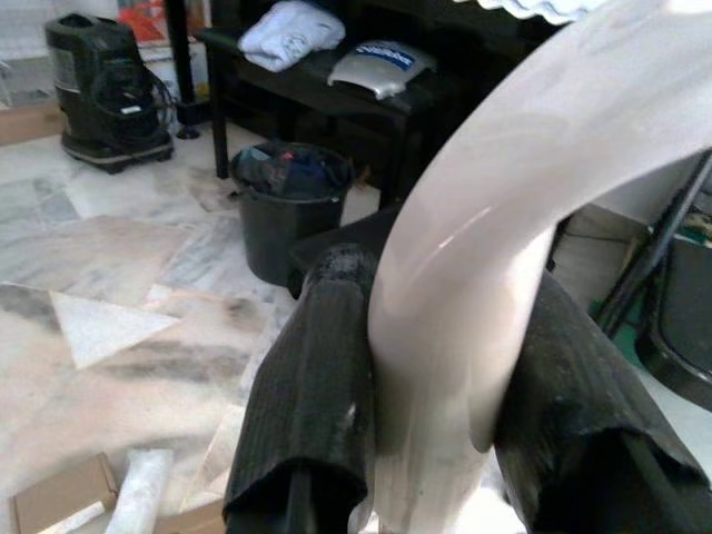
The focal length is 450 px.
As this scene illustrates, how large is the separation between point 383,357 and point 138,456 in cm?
81.3

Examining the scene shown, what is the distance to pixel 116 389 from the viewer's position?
82.4cm

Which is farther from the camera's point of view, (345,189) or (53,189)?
(53,189)

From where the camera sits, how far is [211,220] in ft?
4.08

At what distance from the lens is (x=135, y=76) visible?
1.27 m

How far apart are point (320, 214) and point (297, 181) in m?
0.09

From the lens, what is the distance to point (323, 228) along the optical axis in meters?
0.98

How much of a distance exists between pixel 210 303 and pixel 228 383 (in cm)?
21.9

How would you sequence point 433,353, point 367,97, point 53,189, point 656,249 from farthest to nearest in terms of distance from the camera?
point 53,189 → point 367,97 → point 656,249 → point 433,353

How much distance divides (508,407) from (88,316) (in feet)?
3.48

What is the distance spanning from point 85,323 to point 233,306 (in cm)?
29.7

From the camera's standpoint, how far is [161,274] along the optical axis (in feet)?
3.47

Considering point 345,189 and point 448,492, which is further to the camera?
point 345,189

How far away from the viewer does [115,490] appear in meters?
0.66

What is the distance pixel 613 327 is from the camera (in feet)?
2.38

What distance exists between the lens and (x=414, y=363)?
0.199 ft

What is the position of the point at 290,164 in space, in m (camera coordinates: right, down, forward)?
(-0.148, -0.201, 0.983)

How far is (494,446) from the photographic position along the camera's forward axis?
0.07 m

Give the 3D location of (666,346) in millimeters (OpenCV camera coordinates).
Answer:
(370, 109, 541)

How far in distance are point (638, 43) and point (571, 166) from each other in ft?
0.06

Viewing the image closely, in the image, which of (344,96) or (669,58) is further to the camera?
(344,96)

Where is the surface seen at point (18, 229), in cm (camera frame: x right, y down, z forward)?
(-85.2, -6.4, 112.1)

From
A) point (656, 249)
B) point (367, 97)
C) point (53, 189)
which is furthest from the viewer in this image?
point (53, 189)
